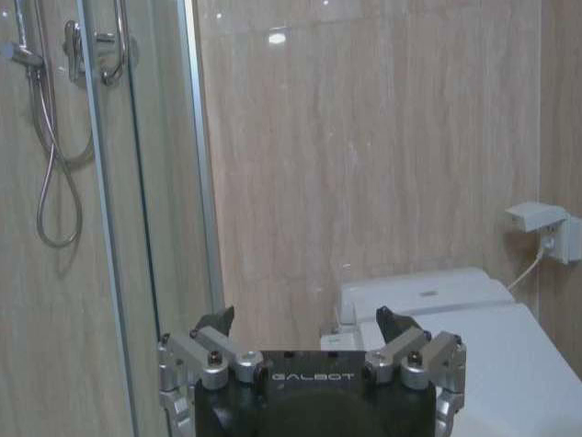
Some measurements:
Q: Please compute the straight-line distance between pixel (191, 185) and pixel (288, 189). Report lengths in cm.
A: 29.3 cm
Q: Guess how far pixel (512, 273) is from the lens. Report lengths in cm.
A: 97.7 cm
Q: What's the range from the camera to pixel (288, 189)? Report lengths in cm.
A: 95.7 cm
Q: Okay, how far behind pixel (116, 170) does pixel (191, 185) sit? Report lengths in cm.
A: 34.6 cm
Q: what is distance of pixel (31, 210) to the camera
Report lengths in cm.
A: 99.5 cm
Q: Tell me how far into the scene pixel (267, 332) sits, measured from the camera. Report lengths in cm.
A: 96.0 cm
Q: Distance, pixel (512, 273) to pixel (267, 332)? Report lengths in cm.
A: 82.4 cm
